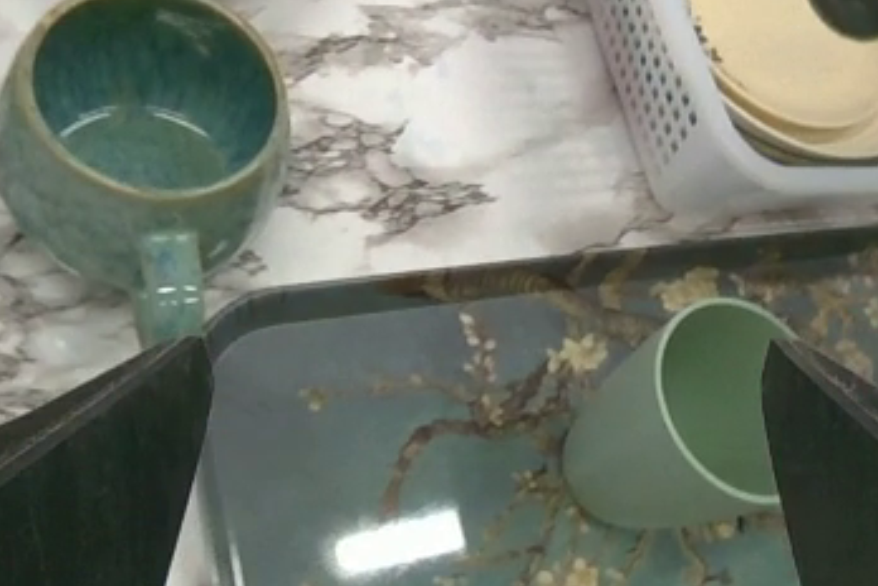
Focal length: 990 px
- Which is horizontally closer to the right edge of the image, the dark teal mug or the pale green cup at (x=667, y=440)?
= the pale green cup
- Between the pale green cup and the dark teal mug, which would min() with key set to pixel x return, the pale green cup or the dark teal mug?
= the dark teal mug
